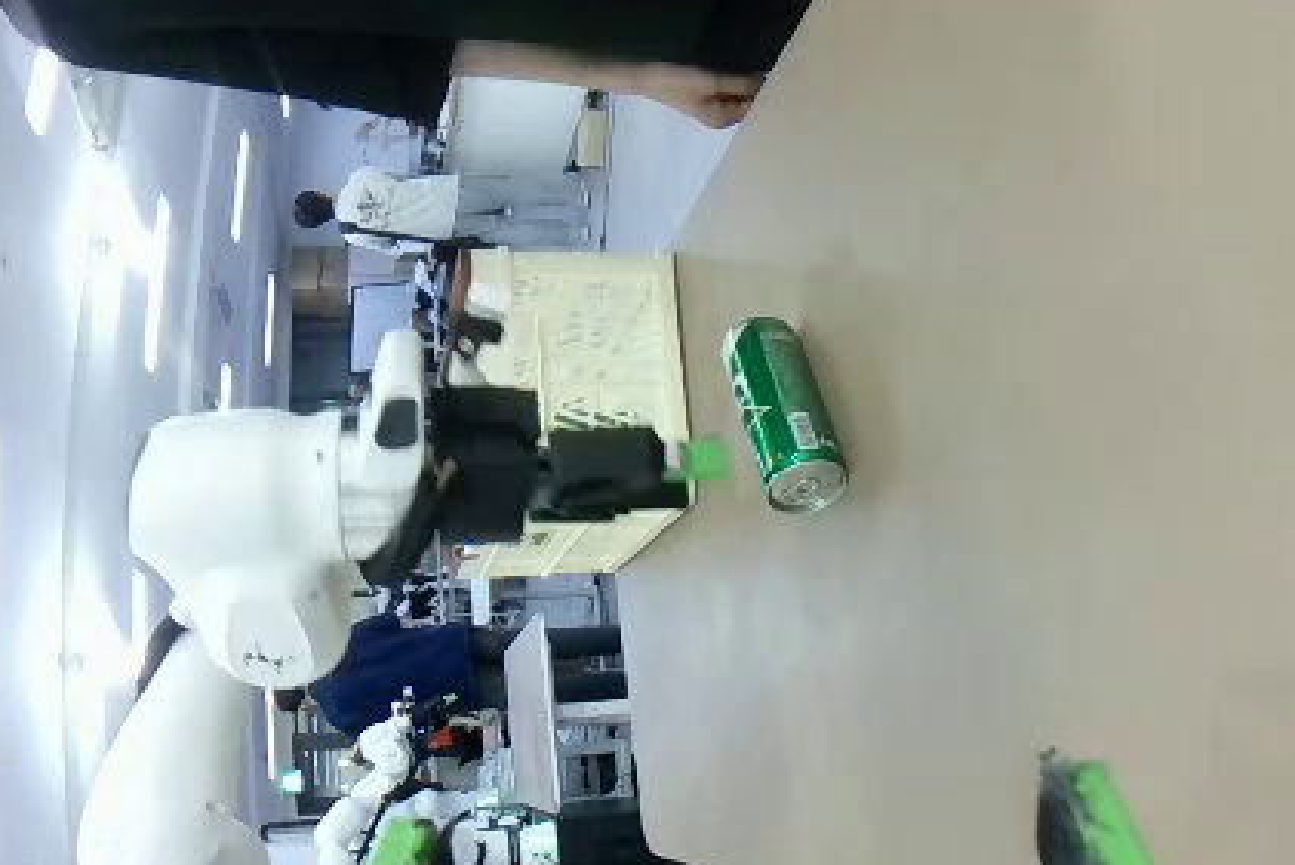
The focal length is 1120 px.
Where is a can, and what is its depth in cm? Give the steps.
Pixel: (782, 407)
Edges: (752, 317), (816, 510)
Size in the image = √((816 − 752)² + (510 − 317)²) = 203 px
Actual size ≈ 13.0 cm
Distance from the camera = focal length × actual size ÷ size in the image = 1120 × 13.0 ÷ 203 = 71.7 cm
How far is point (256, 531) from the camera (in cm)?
58.0
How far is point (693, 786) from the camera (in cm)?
102.1
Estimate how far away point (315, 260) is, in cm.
509.2
